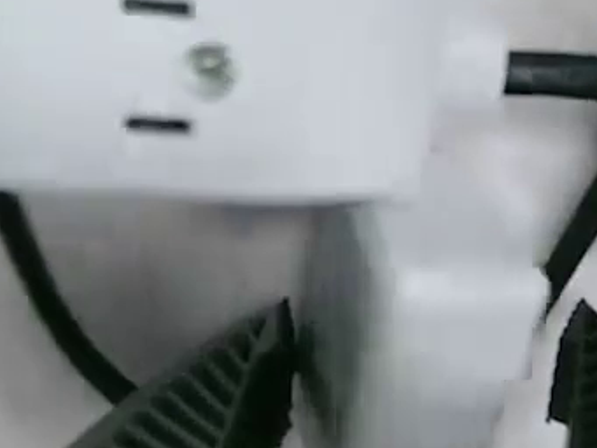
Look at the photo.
In this image, the depth of the white outlet socket at 196,55 is roughly 8.1 cm.
In this image, the depth of the white plug at 414,377 is roughly 9.4 cm.
In this image, the depth of the spot at pixel 81,277 is roughly 11.8 cm.
